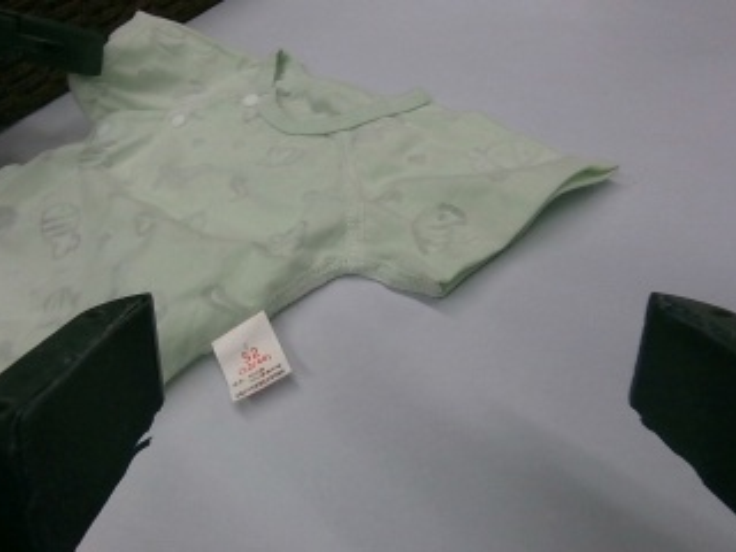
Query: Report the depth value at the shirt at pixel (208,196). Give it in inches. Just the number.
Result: 8.8
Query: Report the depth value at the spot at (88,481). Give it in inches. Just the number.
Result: 2.6
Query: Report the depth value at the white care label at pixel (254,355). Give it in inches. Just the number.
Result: 6.4
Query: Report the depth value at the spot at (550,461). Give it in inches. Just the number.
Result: 4.9
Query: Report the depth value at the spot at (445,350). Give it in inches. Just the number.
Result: 6.0
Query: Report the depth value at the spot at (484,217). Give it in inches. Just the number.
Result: 7.3
